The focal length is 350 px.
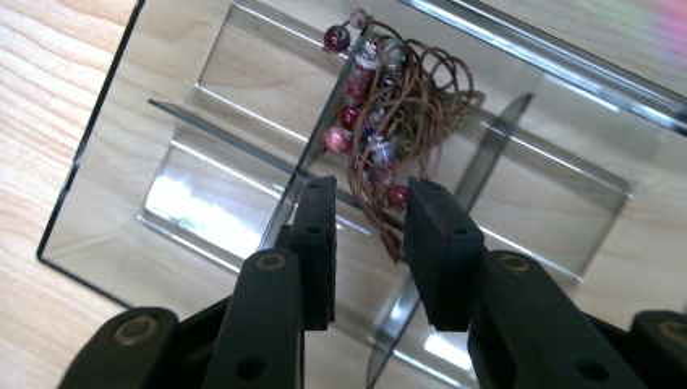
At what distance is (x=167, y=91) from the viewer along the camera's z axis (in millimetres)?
152

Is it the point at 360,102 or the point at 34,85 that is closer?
the point at 360,102

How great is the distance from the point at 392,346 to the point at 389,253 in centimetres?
4.0

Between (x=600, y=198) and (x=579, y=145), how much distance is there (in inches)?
0.91

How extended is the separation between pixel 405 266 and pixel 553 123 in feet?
0.266

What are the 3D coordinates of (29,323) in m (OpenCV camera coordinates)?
(-0.150, 0.062, 0.168)

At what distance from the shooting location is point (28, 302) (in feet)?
0.549

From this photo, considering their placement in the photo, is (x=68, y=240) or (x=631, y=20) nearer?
(x=631, y=20)

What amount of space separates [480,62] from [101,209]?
0.176m

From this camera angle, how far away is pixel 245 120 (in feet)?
0.487

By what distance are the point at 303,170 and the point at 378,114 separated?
0.133ft

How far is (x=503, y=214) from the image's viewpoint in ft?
0.468

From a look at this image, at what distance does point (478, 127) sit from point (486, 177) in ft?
0.068

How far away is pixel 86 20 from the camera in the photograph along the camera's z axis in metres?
0.153

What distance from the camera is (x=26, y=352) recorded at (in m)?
0.170

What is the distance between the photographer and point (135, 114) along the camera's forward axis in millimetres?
154

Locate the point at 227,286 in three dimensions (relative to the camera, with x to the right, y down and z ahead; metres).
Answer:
(-0.052, 0.041, 0.157)

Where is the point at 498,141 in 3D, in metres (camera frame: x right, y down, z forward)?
(0.061, -0.021, 0.138)

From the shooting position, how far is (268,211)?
0.152 meters

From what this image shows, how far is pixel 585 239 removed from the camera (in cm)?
14.1

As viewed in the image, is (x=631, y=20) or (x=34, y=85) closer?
(x=631, y=20)
